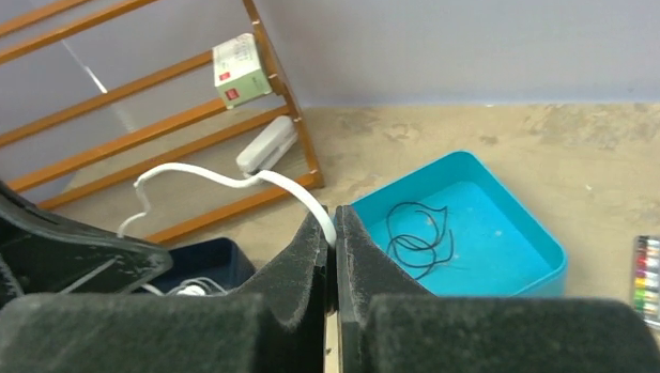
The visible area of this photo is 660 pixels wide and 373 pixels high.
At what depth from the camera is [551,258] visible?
45.5 cm

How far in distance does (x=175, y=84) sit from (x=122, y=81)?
311 mm

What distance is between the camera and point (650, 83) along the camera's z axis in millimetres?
561

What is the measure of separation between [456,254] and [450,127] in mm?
205

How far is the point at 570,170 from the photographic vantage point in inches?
21.29

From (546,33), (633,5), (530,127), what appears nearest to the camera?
(633,5)

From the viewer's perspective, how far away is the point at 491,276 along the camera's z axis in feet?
1.596

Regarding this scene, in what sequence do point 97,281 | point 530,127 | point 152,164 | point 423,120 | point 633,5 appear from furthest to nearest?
point 152,164 > point 423,120 > point 530,127 > point 633,5 > point 97,281

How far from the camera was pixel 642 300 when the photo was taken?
0.421m

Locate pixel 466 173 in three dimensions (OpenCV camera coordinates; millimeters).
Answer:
(166, -16, 562)

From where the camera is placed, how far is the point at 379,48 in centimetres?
64.5

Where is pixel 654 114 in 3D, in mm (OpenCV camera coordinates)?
(398, -88, 556)

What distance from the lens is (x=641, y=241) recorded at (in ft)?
1.496

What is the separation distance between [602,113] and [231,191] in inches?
20.21

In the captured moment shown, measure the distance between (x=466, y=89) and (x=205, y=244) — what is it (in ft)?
1.351

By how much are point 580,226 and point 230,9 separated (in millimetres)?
547

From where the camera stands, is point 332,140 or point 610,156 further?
point 332,140

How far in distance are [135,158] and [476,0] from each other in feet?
1.988

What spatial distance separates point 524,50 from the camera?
580 millimetres

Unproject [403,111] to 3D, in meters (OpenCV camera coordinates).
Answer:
(0.111, -0.113, 0.693)

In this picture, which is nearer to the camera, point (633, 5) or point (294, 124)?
point (633, 5)

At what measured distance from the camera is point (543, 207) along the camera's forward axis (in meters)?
0.521

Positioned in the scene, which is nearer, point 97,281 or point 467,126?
point 97,281
